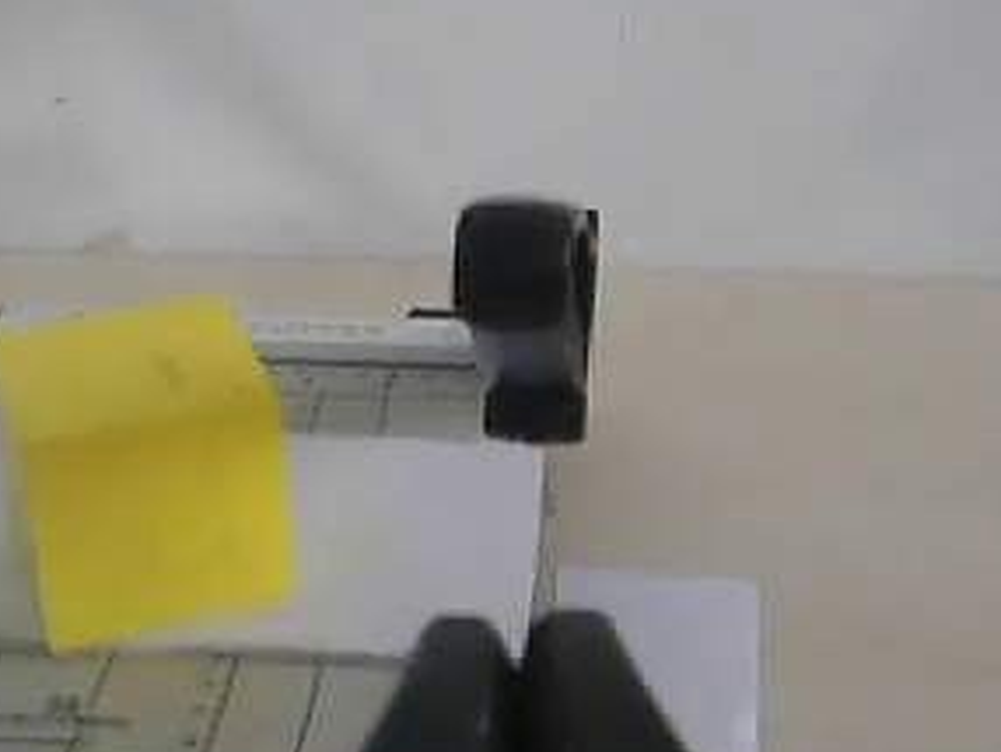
(1) Tell me the distance between the camera and the paper at (138, 417). Roughly is fine.
Solution: 16 inches
(2) Does the width of the paper at (138, 417) exceed 1 inch? (yes/no)
Solution: yes
